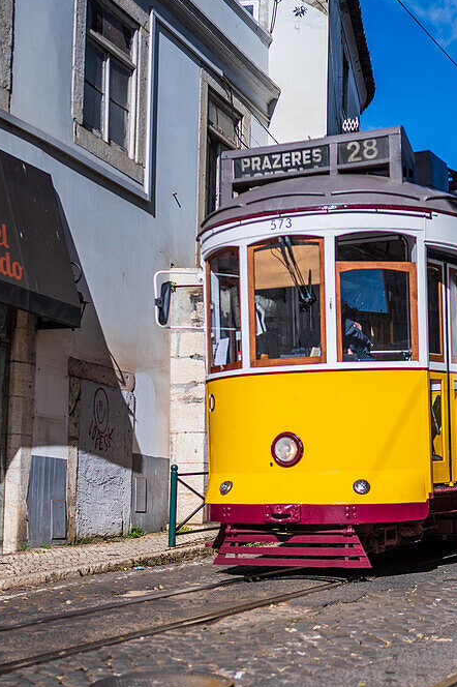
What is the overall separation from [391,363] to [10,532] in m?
5.40

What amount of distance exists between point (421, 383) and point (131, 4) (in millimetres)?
8983

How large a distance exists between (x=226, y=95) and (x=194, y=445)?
7297mm

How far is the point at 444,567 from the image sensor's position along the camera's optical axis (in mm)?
10244

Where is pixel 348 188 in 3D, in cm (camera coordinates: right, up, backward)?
(115, 147, -952)

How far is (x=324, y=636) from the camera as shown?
6.47 metres

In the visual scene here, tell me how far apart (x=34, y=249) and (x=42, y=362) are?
1.57 m

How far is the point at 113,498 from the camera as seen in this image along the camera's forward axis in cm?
1400

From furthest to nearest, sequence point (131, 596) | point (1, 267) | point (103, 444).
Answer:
point (103, 444) → point (1, 267) → point (131, 596)

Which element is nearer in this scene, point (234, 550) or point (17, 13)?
point (234, 550)

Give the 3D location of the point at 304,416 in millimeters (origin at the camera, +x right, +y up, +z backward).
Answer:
(711, -683, -9180)

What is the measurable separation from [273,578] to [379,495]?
1471 mm

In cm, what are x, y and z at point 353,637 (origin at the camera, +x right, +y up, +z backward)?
(83, -195, -643)

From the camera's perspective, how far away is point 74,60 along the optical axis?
13.9 metres

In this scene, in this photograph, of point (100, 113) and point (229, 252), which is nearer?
point (229, 252)

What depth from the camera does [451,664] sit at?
564 cm

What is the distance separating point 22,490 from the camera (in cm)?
1204

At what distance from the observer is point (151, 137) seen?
16.0 m

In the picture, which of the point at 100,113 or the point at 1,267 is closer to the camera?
the point at 1,267

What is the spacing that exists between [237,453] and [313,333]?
1.39 meters

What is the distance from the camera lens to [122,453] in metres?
14.3

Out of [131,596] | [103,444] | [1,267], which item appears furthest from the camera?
[103,444]

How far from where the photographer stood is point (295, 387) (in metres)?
9.28
